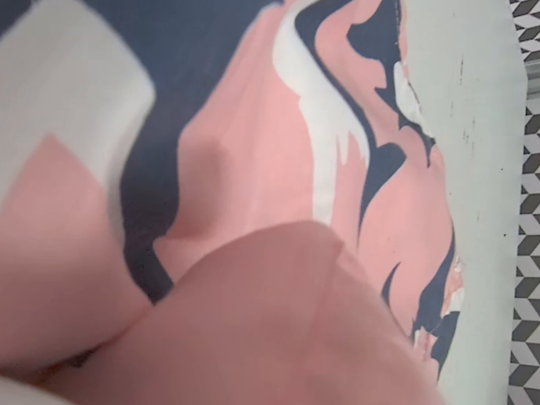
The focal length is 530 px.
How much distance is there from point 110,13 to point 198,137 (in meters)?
0.023

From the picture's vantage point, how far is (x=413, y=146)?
206 millimetres

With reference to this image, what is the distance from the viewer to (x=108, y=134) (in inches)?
2.69

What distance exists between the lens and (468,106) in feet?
1.557

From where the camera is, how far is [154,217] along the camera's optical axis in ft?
0.269

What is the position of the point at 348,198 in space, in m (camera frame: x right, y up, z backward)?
(0.019, 0.000, -0.156)

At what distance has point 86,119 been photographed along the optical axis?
6.6 centimetres

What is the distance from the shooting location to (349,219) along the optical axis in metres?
0.157

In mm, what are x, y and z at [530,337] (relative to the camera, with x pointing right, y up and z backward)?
(290, -154, -731)

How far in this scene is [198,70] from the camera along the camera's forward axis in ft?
0.261

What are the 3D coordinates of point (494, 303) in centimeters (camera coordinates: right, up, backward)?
(20.6, -9.6, -59.8)

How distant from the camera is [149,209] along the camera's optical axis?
0.080 meters

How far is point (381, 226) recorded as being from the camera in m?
0.188
